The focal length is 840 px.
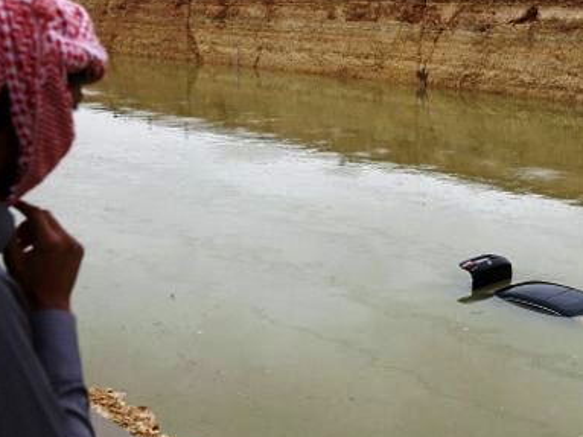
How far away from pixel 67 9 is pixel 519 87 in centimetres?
2742

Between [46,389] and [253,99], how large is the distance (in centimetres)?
2589

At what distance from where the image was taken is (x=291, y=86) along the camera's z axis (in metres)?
30.6

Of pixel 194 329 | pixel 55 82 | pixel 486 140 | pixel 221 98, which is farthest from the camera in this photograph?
pixel 221 98

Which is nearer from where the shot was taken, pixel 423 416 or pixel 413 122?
pixel 423 416

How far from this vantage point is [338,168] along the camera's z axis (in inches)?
611

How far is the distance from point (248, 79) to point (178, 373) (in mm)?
27442

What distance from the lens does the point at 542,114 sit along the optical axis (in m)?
23.5

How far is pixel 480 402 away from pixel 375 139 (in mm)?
13590

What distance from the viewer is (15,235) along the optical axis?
1342 millimetres

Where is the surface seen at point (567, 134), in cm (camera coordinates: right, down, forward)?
(664, -202, 2030)

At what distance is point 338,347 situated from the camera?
700 cm

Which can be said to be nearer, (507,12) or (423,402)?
(423,402)

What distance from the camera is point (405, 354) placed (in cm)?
693

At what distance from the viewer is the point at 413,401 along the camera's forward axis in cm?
609

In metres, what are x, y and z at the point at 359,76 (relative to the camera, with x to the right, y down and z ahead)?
(2.66, -5.49, 32.63)

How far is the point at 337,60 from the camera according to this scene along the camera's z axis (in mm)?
33937

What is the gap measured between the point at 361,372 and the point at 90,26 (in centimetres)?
546

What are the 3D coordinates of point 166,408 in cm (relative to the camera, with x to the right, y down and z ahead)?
(-86, 132, 582)

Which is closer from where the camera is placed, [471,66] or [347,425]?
[347,425]

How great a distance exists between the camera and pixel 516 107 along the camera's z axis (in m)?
25.0

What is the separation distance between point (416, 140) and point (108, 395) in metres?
14.6

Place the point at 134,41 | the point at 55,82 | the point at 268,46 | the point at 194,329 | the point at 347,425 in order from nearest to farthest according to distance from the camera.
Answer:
the point at 55,82 < the point at 347,425 < the point at 194,329 < the point at 268,46 < the point at 134,41
